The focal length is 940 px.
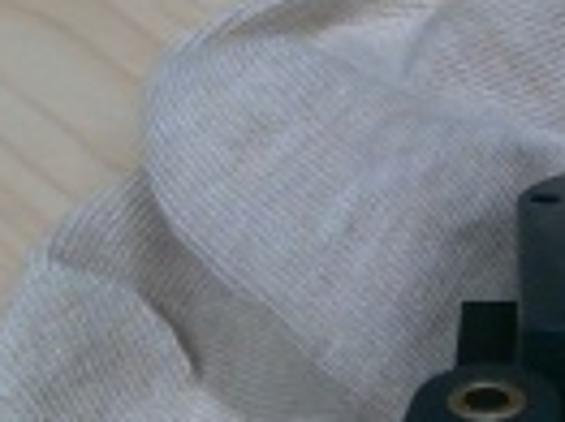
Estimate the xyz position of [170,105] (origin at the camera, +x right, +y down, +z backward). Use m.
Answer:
(-0.011, -0.011, -0.108)

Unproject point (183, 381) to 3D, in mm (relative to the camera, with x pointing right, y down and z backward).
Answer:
(-9, 17, -99)

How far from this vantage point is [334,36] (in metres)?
0.12

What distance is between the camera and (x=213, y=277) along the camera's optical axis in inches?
3.95

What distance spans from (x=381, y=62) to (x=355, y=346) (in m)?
0.04

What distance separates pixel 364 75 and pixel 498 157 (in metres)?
0.02

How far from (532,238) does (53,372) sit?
49mm

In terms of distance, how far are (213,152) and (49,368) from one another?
1.06 inches

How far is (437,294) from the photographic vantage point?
0.309 ft

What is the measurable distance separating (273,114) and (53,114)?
1.74 inches

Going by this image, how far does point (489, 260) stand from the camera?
95 millimetres

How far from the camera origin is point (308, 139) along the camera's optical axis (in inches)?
4.07

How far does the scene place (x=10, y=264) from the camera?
0.418 ft

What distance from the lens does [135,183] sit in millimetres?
107

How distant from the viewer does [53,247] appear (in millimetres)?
107

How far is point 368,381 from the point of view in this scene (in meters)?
0.09

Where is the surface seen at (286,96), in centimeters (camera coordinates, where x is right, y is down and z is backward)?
(0.1, -1.3, -10.7)

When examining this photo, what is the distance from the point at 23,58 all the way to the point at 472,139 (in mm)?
71
